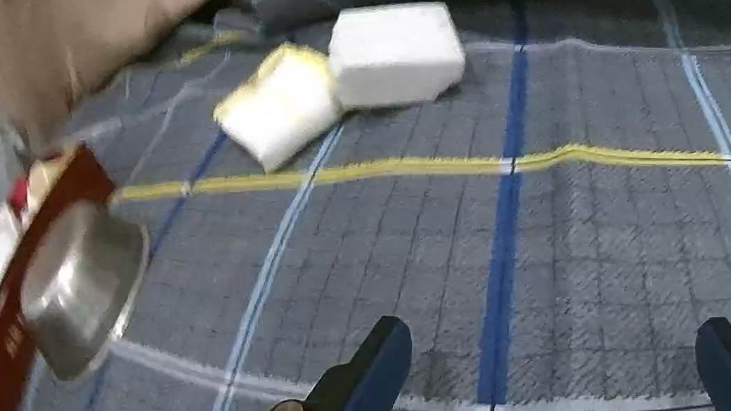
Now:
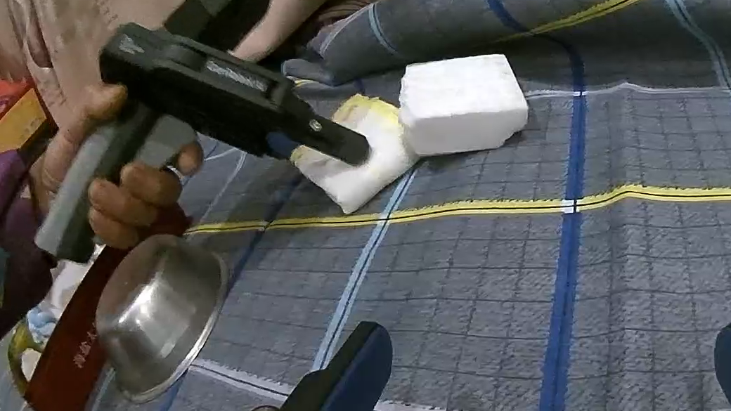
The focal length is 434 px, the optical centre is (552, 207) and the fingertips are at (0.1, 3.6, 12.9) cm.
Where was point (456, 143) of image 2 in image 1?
[386, 95]
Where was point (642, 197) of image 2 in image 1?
[588, 157]
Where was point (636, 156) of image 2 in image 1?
[581, 114]
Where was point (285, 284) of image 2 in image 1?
[207, 252]
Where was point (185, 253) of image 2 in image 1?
[106, 224]
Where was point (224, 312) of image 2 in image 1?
[146, 285]
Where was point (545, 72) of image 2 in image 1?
[487, 23]
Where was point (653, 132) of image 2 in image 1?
[600, 90]
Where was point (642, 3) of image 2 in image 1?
out of view
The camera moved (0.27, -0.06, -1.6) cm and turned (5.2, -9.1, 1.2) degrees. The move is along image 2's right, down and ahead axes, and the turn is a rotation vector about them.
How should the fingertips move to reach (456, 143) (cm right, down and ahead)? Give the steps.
In image 1: (386, 95)
Lens distortion: too large to triangulate
Depth by eye ≈ 24.9 cm
Right of the camera ≈ -5.7 cm
Down from the camera ≈ -3.8 cm
Offset = (right, down, depth) - fingertips = (-5.7, -3.8, 24.9) - (0.1, 3.6, 12.9) = (-5.8, -7.4, 12.0) cm
Between the fingers? no
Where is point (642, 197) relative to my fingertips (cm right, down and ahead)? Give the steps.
In image 1: (588, 157)
Lens distortion: too large to triangulate
Depth by eye ≈ 20.5 cm
Right of the camera = (x - centre x) · depth / focal length = (642 - 552) · 20.5 / 434 = 4.3 cm
Down from the camera = (y - centre y) · depth / focal length = (197 - 207) · 20.5 / 434 = -0.5 cm
Offset = (right, down, depth) - fingertips = (4.3, -0.5, 20.5) - (0.1, 3.6, 12.9) = (4.2, -4.1, 7.6) cm
Between the fingers? no
